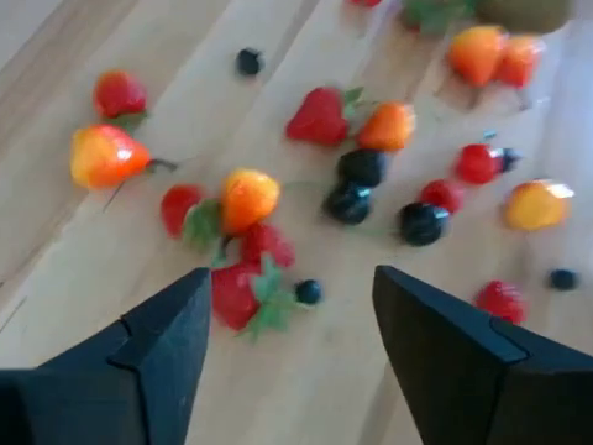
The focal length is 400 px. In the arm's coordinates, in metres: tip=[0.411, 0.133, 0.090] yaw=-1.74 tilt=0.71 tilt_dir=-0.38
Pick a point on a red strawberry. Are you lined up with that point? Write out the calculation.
Red strawberry: pixel (240, 297)
Where the gripper would land, going straight down: (258, 318)
Offset right in the image: about -0.009 m
Offset up in the image: about 0.009 m
Image right, in the arm's axes = (cos(yaw), sin(yaw)) = (cos(-1.74), sin(-1.74)) = (-0.168, -0.986)
Image up, in the arm's axes = (-sin(yaw), cos(yaw)) = (0.986, -0.168)
Move = offset right * image right + offset up * image up = -0.009 * (-0.168, -0.986) + 0.009 * (0.986, -0.168) = (0.010, 0.007) m
New position = tip + move = (0.411, 0.133) + (0.010, 0.007) = (0.421, 0.140) m
Length of the move = sqrt(0.010^2 + 0.007^2) = 0.012 m
Lined up (within 0.02 m)? 0.012 < 0.02, so yes
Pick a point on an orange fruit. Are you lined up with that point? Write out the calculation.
Orange fruit: pixel (248, 195)
Where the gripper would land, going straight down: (258, 318)
Offset right in the image: about -0.005 m
Offset up in the image: about 0.057 m
Image right, in the arm's axes = (cos(yaw), sin(yaw)) = (cos(-1.74), sin(-1.74)) = (-0.168, -0.986)
Image up, in the arm's axes = (-sin(yaw), cos(yaw)) = (0.986, -0.168)
Move = offset right * image right + offset up * image up = -0.005 * (-0.168, -0.986) + 0.057 * (0.986, -0.168) = (0.057, -0.005) m
New position = tip + move = (0.411, 0.133) + (0.057, -0.005) = (0.468, 0.128) m
Length of the move = sqrt(0.057^2 + (-0.005)^2) = 0.057 m
Lined up (within 0.02 m)? 0.057 >= 0.02, so no
